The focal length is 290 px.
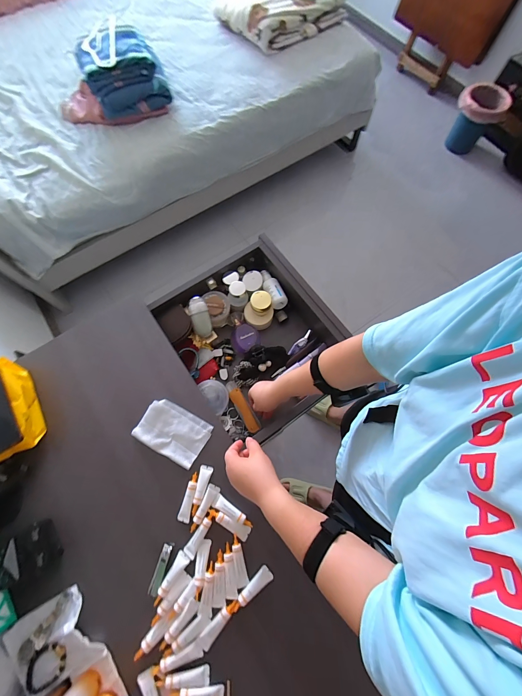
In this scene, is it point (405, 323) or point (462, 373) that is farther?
point (405, 323)

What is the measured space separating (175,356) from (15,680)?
56.9 cm

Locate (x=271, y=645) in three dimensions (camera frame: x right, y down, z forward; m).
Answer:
(0.018, 0.501, 0.481)

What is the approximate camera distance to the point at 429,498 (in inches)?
10.71

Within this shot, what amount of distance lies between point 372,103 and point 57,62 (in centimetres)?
173.8

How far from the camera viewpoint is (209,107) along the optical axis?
1315 mm

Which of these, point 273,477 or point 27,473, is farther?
point 27,473

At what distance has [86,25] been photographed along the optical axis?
63.31 inches

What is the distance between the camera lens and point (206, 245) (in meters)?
1.738

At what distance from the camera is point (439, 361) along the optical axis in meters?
0.306

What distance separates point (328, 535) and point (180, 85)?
5.995 ft

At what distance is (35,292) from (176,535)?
1330mm

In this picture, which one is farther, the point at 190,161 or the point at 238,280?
the point at 190,161

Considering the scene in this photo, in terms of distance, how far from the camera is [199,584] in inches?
18.97

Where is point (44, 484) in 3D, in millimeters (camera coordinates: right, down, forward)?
(-417, 262, 548)

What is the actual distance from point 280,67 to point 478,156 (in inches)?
60.44

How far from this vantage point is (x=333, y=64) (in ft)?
4.636

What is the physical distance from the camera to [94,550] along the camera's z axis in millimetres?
519

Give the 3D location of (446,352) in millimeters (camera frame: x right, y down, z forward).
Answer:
(191, 4, 294)

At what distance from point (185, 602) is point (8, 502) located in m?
0.371

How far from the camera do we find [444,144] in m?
2.086

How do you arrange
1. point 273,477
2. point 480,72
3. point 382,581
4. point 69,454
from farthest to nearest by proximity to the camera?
point 480,72 > point 69,454 > point 273,477 > point 382,581

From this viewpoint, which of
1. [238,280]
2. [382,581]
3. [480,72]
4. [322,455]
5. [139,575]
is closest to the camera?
[382,581]
